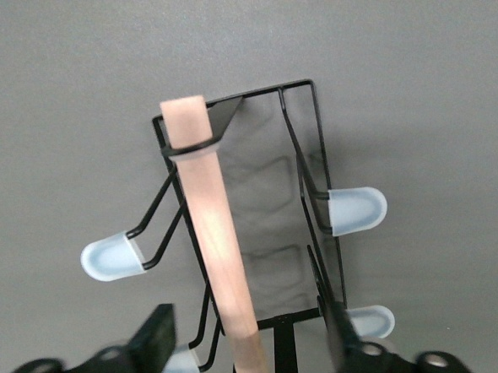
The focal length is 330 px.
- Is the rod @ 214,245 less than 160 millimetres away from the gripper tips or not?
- yes
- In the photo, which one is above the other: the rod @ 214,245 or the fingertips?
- the rod @ 214,245
